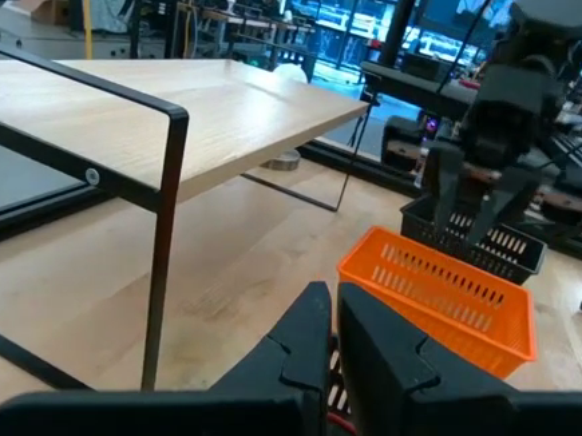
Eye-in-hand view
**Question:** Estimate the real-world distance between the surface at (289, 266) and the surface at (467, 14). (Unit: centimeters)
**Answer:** Approximately 97.4 cm

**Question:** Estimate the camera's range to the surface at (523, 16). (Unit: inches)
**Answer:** Approximately 13.5 in

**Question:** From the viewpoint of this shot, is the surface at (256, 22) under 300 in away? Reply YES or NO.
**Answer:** YES

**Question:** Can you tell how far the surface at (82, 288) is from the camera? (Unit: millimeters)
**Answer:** Approximately 336 mm

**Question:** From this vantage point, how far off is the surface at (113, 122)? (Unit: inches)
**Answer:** Approximately 9.4 in

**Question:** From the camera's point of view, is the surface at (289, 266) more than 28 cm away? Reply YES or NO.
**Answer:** YES

